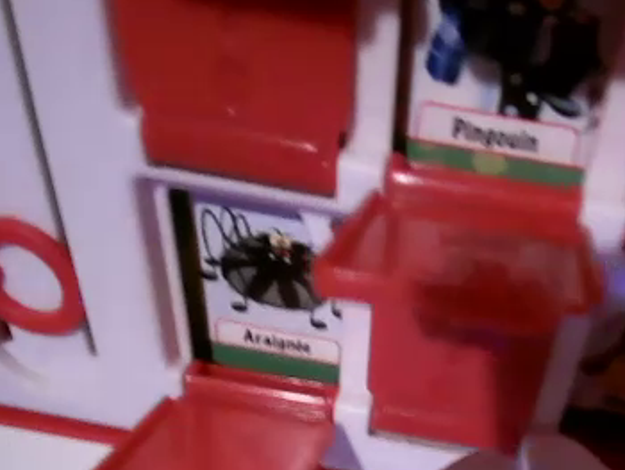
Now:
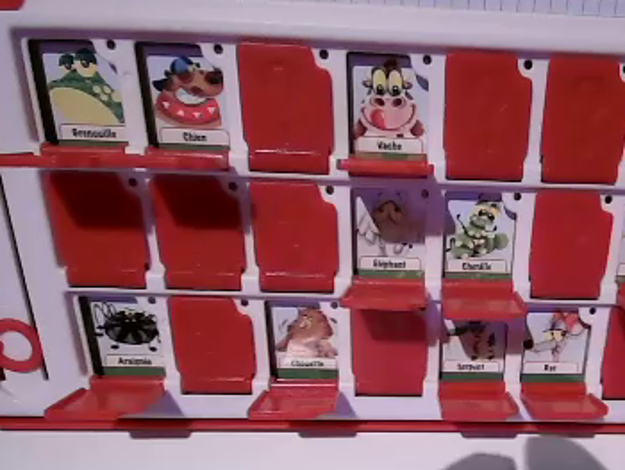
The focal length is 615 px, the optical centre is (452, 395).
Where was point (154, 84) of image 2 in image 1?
out of view
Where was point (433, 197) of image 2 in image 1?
out of view
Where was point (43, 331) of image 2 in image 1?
[85, 259]
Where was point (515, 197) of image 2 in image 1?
out of view
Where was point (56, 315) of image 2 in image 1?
[114, 228]
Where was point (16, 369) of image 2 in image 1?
[33, 326]
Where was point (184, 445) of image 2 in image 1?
out of view
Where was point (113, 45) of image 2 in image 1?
out of view
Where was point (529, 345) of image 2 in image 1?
out of view
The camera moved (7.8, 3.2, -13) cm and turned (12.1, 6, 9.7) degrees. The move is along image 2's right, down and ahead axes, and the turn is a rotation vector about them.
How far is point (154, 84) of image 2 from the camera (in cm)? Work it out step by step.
Same point in image 1: out of view, so can't triangulate
Estimated depth ≈ 19.4 cm
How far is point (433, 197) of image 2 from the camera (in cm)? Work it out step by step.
Same point in image 1: out of view, so can't triangulate
Estimated depth ≈ 21.2 cm
